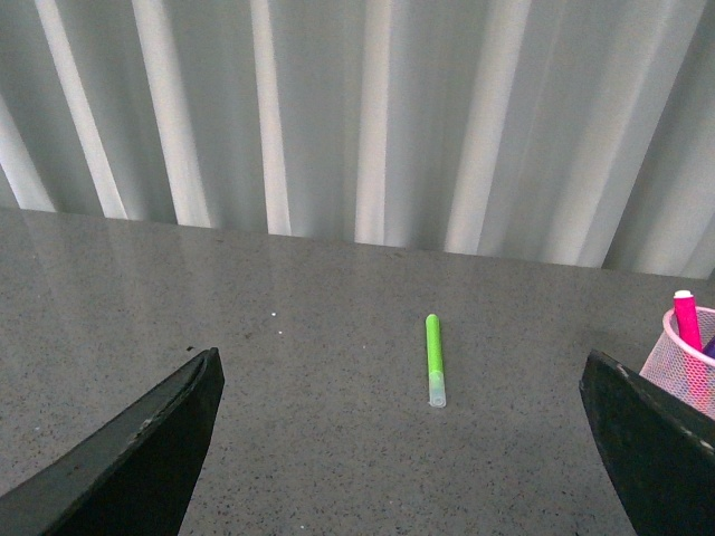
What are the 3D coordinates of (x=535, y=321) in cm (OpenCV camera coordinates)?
(22.3, 5.8, 55.5)

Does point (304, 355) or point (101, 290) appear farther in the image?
point (101, 290)

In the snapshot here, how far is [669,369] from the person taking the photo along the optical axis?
1.304 ft

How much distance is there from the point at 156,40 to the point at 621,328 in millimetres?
701

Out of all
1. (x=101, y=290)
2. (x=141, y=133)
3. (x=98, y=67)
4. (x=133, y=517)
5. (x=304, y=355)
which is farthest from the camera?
(x=141, y=133)

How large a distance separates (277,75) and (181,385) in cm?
56.4

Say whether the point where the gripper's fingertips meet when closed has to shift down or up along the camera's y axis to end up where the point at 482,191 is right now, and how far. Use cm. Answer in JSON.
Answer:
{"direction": "up", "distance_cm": 13.9}

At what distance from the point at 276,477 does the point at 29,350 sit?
1.058ft

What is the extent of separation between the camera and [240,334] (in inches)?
20.14

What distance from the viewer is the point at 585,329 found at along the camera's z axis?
1.787ft

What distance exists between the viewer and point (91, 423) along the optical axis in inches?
15.68

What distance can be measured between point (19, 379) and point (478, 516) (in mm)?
448

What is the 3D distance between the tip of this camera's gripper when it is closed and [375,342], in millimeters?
410

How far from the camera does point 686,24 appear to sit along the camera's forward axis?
502 mm

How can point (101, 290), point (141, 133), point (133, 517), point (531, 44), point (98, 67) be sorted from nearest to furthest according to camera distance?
point (133, 517) < point (531, 44) < point (101, 290) < point (98, 67) < point (141, 133)

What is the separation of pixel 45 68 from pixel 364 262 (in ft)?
1.834

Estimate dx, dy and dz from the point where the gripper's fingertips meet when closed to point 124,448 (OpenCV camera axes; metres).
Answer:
(-0.044, 0.005, -0.035)

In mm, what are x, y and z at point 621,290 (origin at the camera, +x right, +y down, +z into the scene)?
(377, 23, 630)

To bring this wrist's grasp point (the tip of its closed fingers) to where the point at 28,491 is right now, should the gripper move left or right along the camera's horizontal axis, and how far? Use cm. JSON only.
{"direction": "left", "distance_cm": 5.3}

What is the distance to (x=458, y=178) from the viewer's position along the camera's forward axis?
648 mm

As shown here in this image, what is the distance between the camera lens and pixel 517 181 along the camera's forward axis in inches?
25.52

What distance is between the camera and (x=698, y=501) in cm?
7.0

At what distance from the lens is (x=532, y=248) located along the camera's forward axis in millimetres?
727

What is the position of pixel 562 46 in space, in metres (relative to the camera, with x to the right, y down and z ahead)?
(0.258, -0.287, 0.555)

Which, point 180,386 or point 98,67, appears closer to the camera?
point 180,386

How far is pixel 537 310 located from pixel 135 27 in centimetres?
66.3

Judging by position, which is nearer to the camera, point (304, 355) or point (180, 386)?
point (180, 386)
